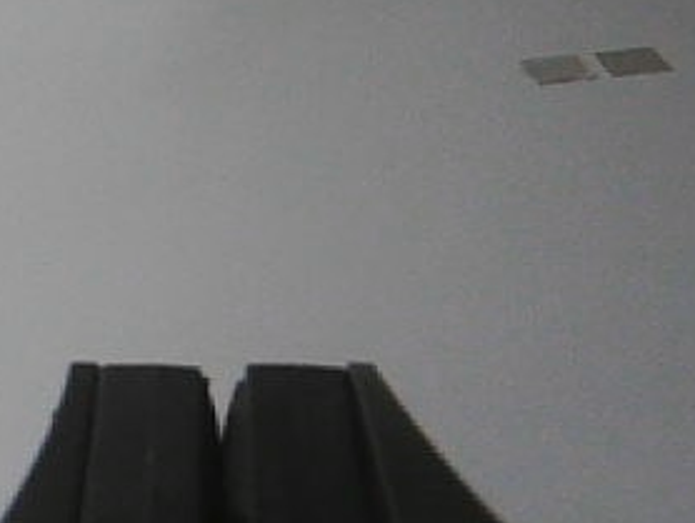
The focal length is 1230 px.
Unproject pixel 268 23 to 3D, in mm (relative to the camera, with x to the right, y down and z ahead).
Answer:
(-161, -499, 2595)

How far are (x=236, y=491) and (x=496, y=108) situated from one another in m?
2.119

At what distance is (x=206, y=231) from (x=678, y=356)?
2.315ft

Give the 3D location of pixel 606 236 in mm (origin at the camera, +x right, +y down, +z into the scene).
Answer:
(366, -39, 1833)

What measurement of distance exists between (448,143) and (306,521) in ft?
6.570

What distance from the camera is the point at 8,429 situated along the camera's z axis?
1542 millimetres

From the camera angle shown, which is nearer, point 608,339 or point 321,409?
point 321,409

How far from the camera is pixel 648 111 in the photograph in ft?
7.057

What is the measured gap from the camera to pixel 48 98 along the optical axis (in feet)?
7.719

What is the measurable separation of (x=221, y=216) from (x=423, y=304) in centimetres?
39.3

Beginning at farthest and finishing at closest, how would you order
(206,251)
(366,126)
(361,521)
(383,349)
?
1. (366,126)
2. (206,251)
3. (383,349)
4. (361,521)

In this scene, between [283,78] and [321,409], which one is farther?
[283,78]

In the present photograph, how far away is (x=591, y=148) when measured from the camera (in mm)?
2056

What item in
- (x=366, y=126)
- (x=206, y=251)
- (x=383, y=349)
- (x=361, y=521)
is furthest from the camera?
(x=366, y=126)

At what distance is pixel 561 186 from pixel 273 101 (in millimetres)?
584

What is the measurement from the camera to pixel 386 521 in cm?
11.1

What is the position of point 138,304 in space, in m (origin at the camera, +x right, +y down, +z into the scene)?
(-0.291, 0.061, 1.753)

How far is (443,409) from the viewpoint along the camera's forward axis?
1.539 metres

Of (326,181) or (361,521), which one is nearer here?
(361,521)

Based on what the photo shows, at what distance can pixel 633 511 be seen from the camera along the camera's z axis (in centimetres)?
139.1

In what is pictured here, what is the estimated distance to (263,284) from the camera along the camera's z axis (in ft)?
5.836

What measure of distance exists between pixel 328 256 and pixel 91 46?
1.000 m

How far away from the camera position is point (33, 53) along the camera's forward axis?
2.551m
